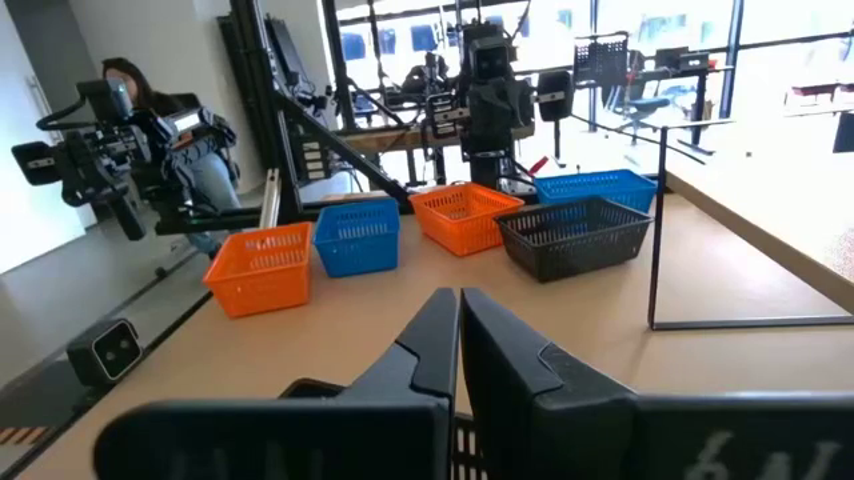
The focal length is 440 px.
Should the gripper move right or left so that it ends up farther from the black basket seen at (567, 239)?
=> left
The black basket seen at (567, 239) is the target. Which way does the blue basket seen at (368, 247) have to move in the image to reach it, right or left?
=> right
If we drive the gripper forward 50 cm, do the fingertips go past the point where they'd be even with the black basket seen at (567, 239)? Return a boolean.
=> true
